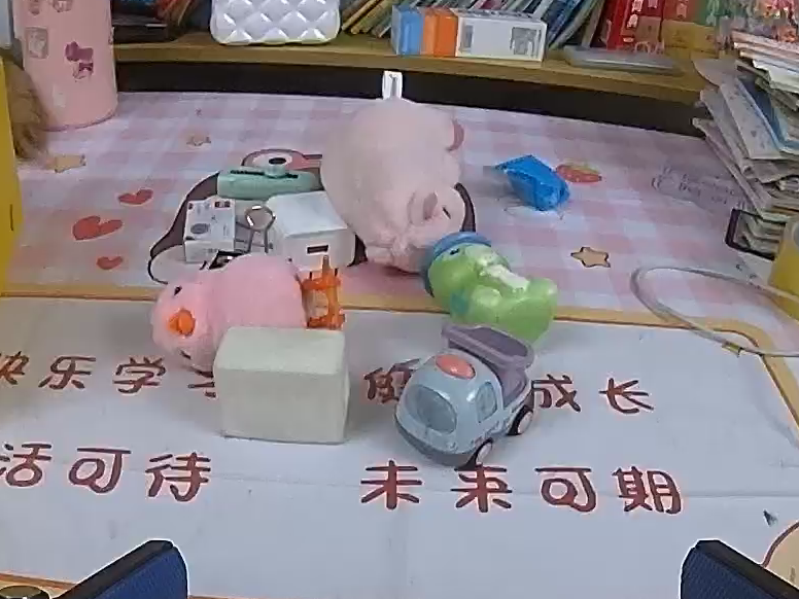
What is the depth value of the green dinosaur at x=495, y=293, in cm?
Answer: 36.1 centimeters
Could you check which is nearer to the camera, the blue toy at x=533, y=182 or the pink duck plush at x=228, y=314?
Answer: the pink duck plush
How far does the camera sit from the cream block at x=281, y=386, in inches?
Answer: 12.1 inches
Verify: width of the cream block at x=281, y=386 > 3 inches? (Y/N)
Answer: N
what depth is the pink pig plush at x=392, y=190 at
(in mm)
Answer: 411 millimeters
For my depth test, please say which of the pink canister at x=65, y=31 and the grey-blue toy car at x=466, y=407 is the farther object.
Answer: the pink canister
